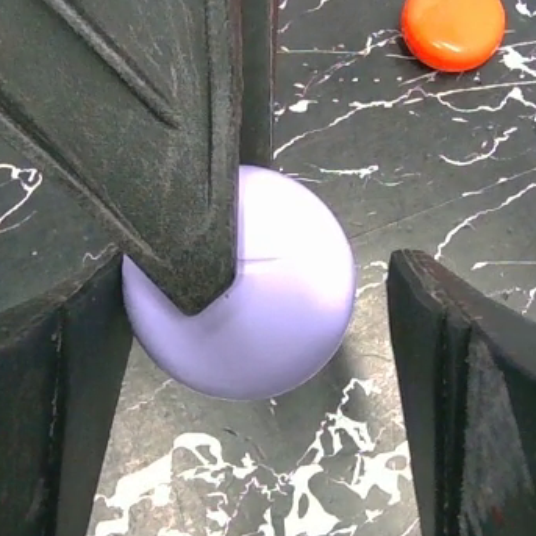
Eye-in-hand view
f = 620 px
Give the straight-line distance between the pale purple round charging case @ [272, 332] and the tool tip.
The gap is 0.03 meters.

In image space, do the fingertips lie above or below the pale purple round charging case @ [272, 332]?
The fingertips appear above the pale purple round charging case @ [272, 332] in the image.

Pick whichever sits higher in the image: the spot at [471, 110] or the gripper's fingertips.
The spot at [471, 110] is higher in the image.

